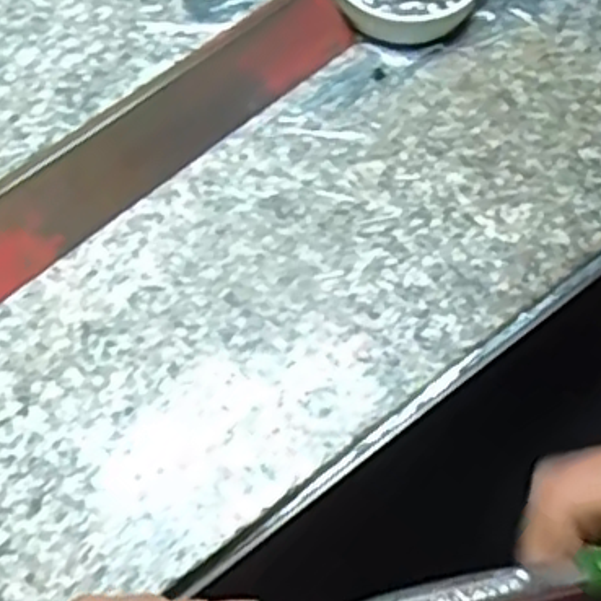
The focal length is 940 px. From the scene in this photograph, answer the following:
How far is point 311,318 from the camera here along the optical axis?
375mm

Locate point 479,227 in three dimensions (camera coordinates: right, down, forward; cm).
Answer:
(7.7, -3.2, 40.0)

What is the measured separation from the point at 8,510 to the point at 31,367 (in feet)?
0.179

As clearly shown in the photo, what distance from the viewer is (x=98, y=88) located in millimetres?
437

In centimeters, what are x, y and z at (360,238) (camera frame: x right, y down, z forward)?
(2.6, -2.6, 39.6)

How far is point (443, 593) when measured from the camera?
244 millimetres

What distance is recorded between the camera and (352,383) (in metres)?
0.361

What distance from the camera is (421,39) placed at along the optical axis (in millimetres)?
444

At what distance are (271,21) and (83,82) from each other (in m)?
0.093

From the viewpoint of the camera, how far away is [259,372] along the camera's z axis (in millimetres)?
363

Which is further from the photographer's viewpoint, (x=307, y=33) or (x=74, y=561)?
(x=307, y=33)

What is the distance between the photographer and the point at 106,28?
0.457 metres

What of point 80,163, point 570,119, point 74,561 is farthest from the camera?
point 570,119

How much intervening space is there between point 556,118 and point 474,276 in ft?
0.330

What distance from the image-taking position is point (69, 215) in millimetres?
384

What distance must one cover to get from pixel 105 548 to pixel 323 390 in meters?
0.095

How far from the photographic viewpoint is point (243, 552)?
0.338 metres

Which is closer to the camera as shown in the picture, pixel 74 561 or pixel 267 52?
pixel 74 561

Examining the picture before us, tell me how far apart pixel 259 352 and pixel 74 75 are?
17.3cm

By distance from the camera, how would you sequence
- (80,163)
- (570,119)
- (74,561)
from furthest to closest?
1. (570,119)
2. (80,163)
3. (74,561)

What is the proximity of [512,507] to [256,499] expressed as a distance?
340mm

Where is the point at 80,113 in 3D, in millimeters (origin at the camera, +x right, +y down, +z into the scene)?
(-102, -87, 430)

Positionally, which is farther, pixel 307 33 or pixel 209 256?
pixel 307 33
